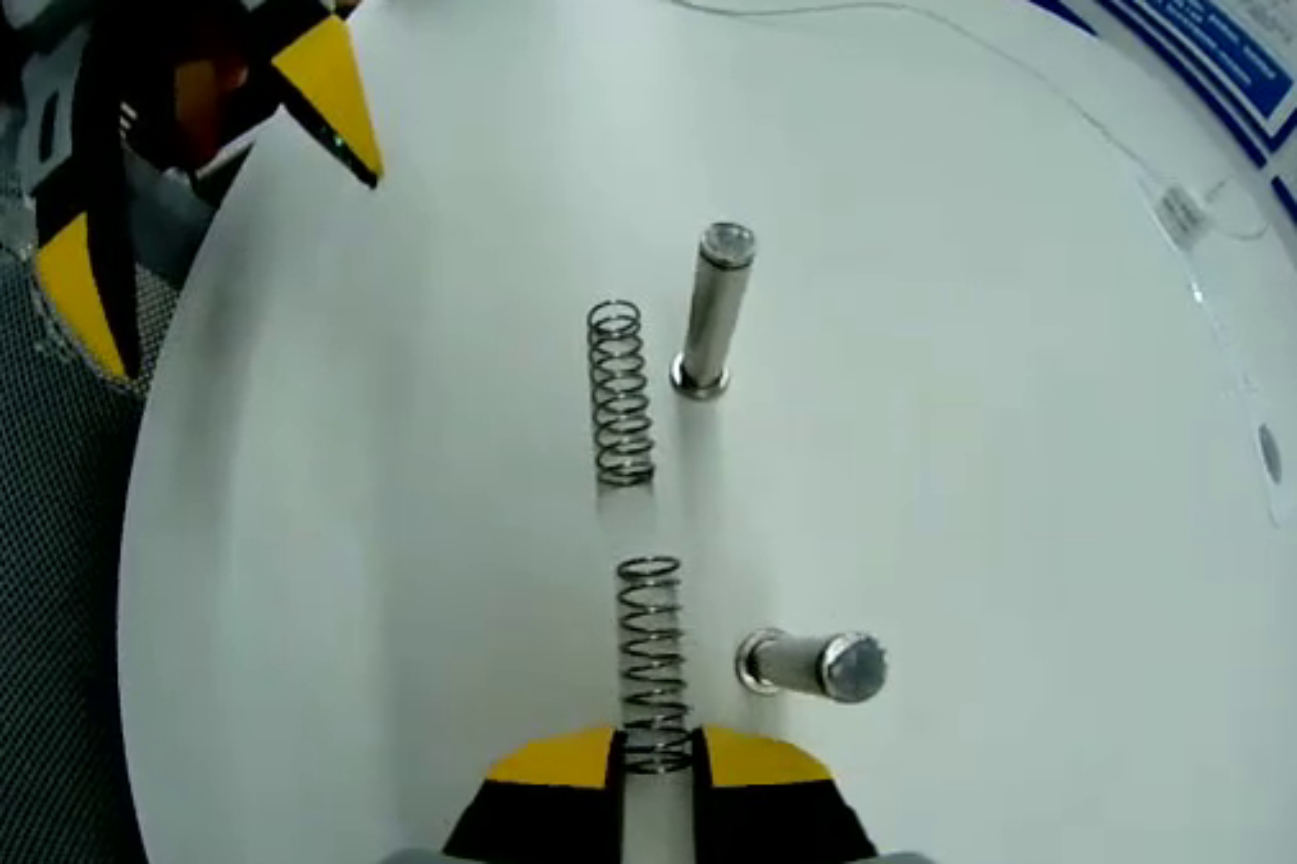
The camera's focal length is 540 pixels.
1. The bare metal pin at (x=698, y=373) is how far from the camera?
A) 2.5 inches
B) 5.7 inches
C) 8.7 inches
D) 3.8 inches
B) 5.7 inches
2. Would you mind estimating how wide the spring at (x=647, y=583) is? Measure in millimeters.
15 millimeters.
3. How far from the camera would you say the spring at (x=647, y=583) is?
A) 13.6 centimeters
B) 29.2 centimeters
A) 13.6 centimeters
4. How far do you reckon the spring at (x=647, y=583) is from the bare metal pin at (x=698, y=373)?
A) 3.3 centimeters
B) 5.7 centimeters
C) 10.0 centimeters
B) 5.7 centimeters
